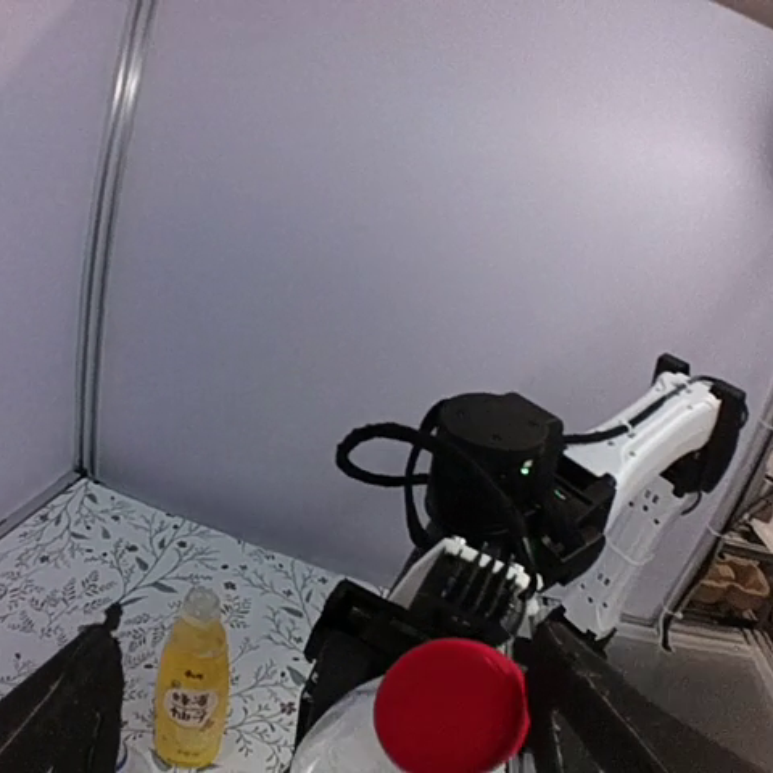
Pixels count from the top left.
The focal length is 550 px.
**If this image were rotated 180 degrees, which side of the yellow bottle @ (190, 704) would the gripper be on, right or left?**
Left.

**To bring the yellow bottle @ (190, 704) toward the red cap @ (451, 712), should the gripper drag it rightward in the image?**
Yes.

